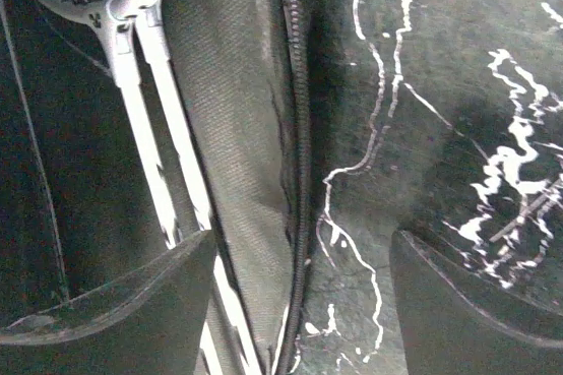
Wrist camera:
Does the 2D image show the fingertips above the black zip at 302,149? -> no
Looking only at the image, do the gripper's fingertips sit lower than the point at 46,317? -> no
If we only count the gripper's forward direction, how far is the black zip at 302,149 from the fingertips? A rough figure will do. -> 1 inch
